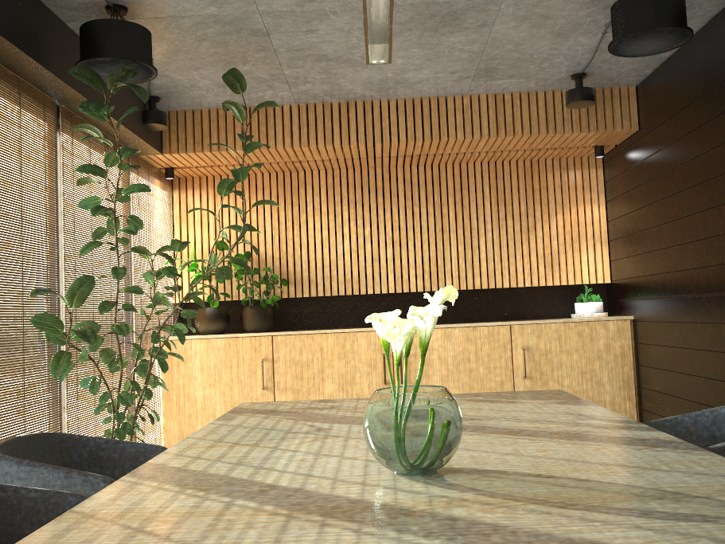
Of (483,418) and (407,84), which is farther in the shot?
(407,84)

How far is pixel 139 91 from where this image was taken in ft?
14.6

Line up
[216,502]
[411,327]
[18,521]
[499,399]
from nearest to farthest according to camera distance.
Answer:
1. [216,502]
2. [411,327]
3. [18,521]
4. [499,399]

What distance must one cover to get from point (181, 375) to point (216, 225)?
5.78ft

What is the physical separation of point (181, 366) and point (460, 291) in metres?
3.19

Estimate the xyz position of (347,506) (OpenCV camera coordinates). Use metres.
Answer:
(-0.04, 0.57, 1.73)

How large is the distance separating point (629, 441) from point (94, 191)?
481 centimetres

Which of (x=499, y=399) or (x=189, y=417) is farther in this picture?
(x=189, y=417)

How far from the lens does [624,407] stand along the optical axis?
716 centimetres

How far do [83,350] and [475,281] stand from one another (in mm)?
4385

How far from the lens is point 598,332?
7213 mm

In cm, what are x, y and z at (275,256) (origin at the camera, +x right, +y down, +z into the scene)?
(-98, -17, 796)

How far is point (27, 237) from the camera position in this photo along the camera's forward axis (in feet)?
15.4

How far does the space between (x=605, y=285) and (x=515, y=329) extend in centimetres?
151

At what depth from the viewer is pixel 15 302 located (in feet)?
14.7

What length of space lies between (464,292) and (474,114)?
2.15 metres

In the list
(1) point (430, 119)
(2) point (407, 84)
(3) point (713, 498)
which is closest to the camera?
(3) point (713, 498)

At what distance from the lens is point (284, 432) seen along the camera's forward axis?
114 inches

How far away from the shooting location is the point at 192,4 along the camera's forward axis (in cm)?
466

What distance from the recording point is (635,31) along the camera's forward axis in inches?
172

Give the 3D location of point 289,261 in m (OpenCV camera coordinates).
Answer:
(-0.83, -0.12, 7.95)

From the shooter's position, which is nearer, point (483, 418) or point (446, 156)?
point (483, 418)

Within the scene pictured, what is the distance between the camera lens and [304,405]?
378 cm
